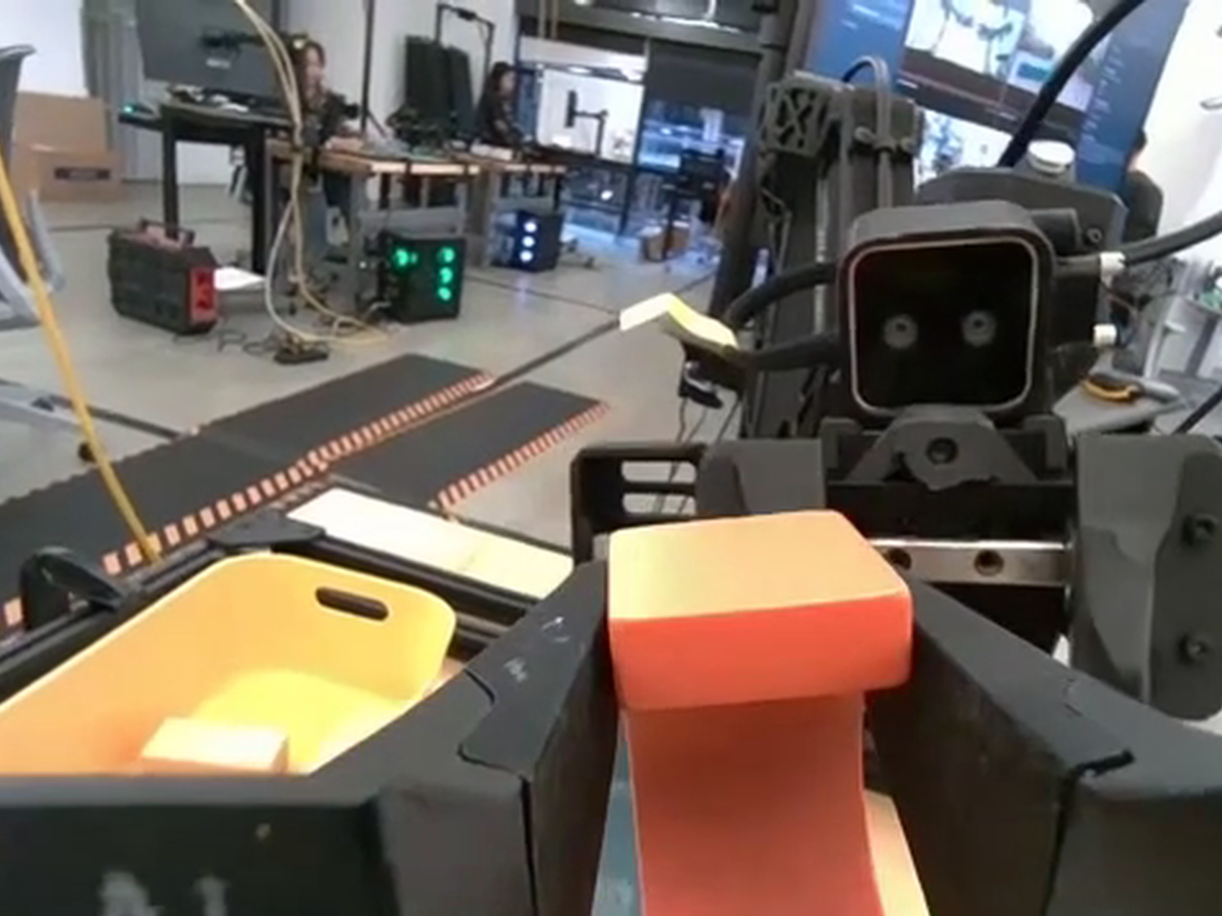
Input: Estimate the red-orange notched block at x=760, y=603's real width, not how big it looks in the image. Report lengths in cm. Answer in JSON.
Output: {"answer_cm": 2.9}
